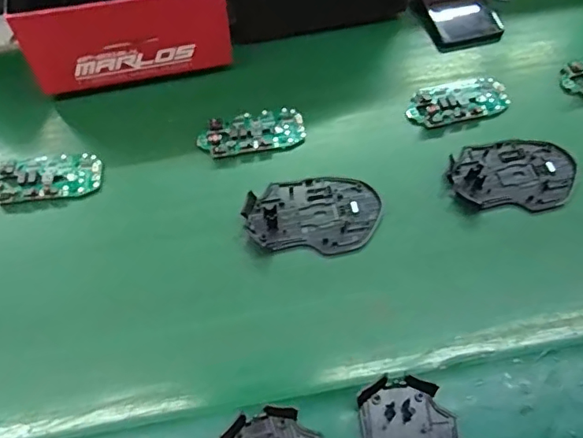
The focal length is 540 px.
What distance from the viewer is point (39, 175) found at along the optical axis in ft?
1.568

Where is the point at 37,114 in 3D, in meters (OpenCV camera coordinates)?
(-0.250, -0.103, 0.530)

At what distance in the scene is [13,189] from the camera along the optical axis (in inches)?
18.57

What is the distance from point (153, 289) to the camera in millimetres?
455

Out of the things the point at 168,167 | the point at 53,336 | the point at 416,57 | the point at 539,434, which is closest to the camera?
the point at 539,434

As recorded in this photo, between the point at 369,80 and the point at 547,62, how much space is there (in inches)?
7.36

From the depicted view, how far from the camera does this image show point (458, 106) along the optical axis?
0.518 meters

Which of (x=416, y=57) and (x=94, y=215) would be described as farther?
(x=416, y=57)

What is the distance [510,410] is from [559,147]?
0.251 metres

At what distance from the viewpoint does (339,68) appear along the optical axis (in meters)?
0.559

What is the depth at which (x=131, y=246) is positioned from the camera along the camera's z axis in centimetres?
46.5

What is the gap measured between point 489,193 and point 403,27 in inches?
8.64

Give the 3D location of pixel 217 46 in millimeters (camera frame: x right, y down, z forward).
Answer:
(-71, -168, 522)

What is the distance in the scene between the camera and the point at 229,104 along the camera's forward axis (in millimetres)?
533

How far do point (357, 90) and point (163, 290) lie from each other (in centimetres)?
27.4

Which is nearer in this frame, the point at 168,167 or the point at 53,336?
the point at 53,336

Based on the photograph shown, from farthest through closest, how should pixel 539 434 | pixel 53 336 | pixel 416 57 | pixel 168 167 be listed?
1. pixel 416 57
2. pixel 168 167
3. pixel 53 336
4. pixel 539 434

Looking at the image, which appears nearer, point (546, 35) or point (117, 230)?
point (117, 230)

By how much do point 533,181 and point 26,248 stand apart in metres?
0.449

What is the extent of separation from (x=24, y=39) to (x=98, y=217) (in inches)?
6.54

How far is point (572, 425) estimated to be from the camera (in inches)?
14.79

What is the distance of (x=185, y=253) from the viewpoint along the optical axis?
46.1 centimetres

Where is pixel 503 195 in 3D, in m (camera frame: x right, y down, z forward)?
(0.187, -0.020, 0.474)
